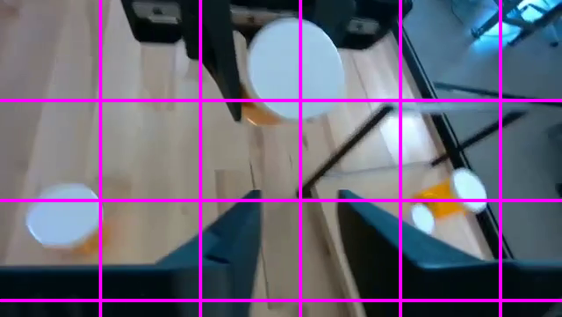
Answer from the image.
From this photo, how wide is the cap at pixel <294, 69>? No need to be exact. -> 4cm
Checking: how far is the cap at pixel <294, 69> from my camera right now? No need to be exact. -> 13cm
